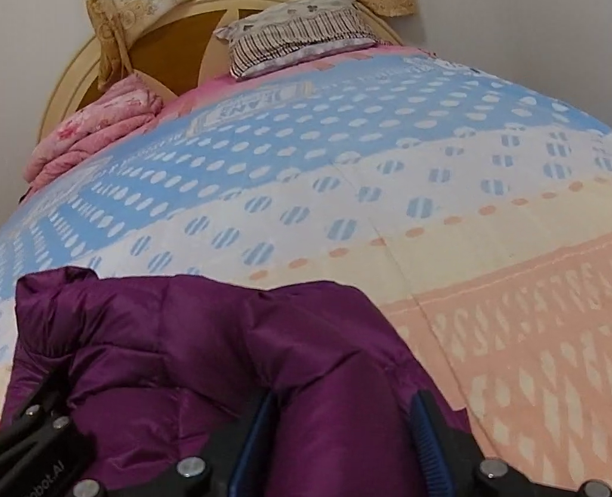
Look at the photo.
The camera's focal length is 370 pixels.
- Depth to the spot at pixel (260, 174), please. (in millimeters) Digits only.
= 448
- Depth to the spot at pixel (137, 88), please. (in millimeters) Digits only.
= 1331
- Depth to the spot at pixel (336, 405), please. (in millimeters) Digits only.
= 93
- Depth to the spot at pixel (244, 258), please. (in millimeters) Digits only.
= 308
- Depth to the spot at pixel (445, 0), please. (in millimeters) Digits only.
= 1371
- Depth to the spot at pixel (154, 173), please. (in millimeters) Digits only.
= 606
